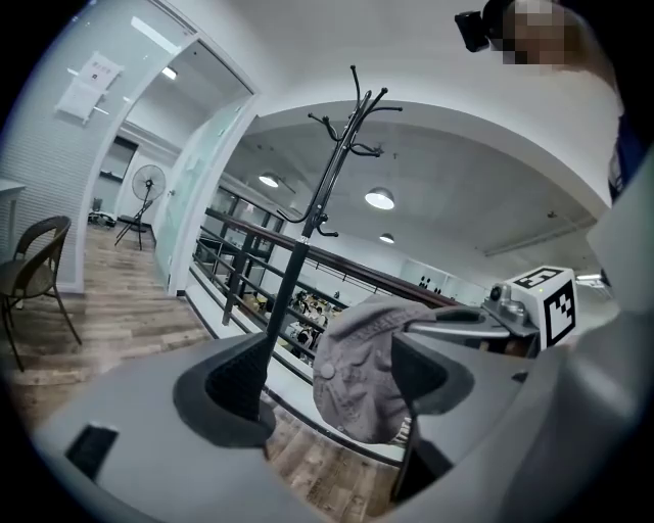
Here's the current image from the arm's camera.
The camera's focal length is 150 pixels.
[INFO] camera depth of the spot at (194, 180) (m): 1.14
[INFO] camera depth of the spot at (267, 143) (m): 3.23
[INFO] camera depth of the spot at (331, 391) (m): 0.15
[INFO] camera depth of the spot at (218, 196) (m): 4.04
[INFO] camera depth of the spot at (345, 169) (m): 3.42
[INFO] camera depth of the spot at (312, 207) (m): 0.49
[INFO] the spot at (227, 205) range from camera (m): 4.47
